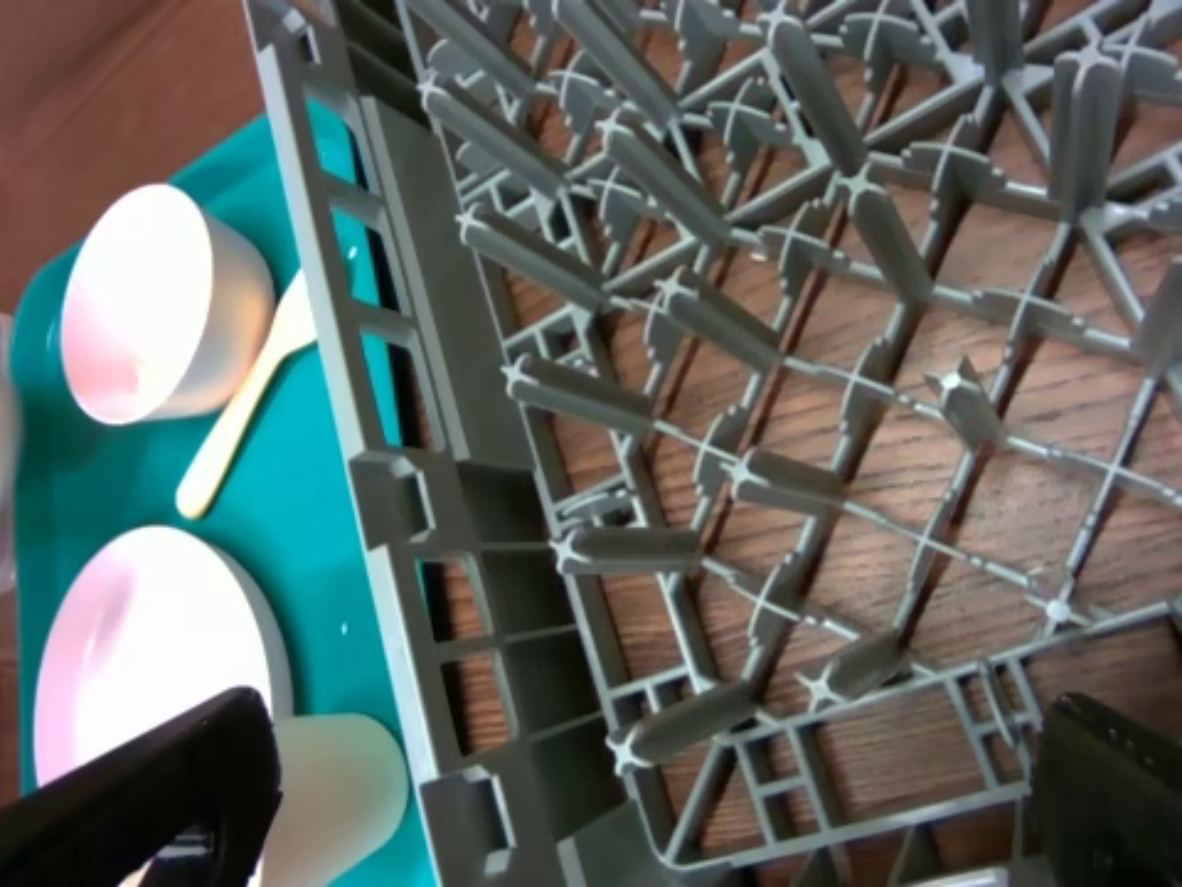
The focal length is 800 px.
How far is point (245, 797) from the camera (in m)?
0.089
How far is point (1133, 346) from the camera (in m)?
0.221
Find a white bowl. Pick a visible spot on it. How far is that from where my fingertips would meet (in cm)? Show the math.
Where the fingertips would meet: at (651, 732), depth ≈ 9.5 cm
White bowl: at (171, 294), depth ≈ 40.2 cm
Ahead = object depth − fingertip depth = 40.2 − 9.5 = 30.7 cm
Right of the fingertips ≈ -24.4 cm
Down from the fingertips ≈ -10.8 cm
Distance = √(ahead² + right² + down²) = √(30.7² + (-24.4)² + (-10.8)²) = 40.7 cm
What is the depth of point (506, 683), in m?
0.250
